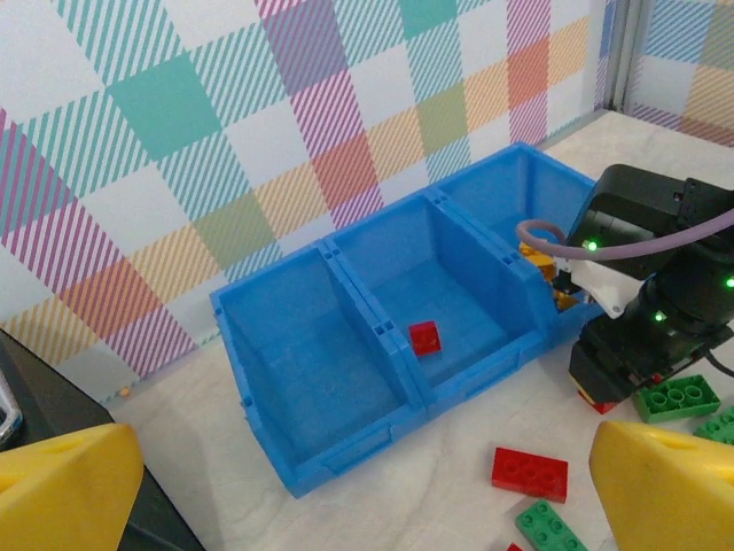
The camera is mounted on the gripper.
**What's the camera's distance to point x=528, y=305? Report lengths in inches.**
18.1 inches

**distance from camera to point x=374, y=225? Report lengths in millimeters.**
570 millimeters

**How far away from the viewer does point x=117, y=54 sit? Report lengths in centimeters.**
43.5 centimeters

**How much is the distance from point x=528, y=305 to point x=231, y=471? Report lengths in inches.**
14.5 inches

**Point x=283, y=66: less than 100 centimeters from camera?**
yes

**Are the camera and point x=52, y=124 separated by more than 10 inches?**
yes

